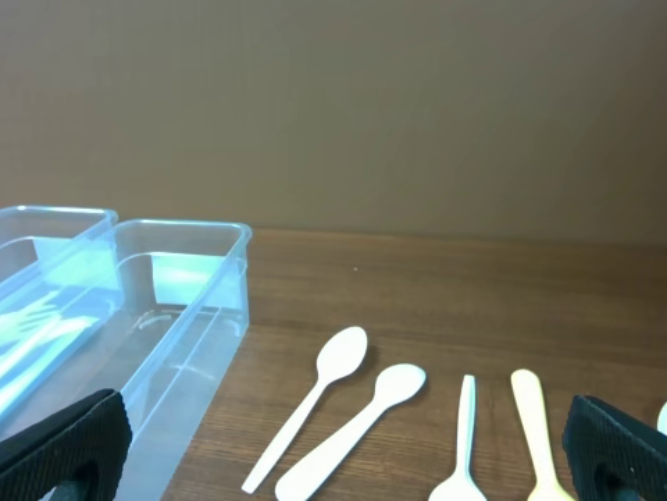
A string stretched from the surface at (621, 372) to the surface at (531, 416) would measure 0.108 meters.
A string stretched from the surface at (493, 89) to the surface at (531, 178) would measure 0.125 meters.
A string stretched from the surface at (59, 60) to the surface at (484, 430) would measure 0.659 meters.
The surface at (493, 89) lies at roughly 0.529 meters from the camera.
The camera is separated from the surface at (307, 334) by 0.426 meters.
